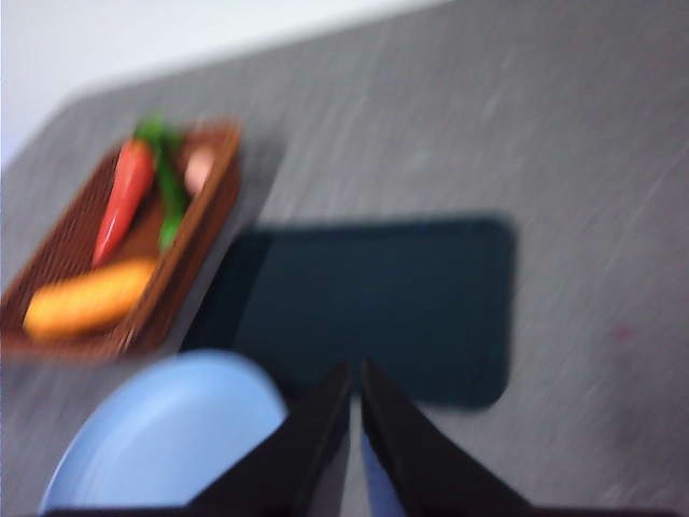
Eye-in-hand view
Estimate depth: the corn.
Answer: 440 mm
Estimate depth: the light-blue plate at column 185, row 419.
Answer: 376 mm
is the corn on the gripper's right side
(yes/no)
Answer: No
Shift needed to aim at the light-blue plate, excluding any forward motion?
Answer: 130 mm to the left; 181 mm down
